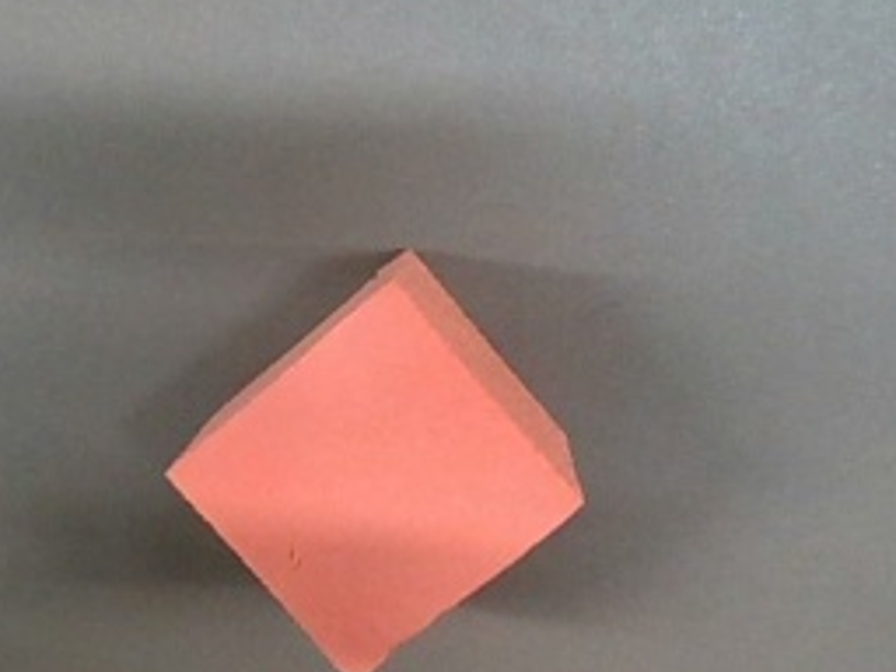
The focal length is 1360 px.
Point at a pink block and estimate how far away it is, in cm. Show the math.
Location: (390, 463)
Endpoints: (285, 359), (482, 587)
Size in the image = √((482 − 285)² + (587 − 359)²) = 301 px
Real size ≈ 6.0 cm
Depth = focal length × real size / size in the image = 1360 × 6.0 / 301 = 27.1 cm
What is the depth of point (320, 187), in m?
0.32
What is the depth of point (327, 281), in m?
0.32
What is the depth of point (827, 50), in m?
0.30
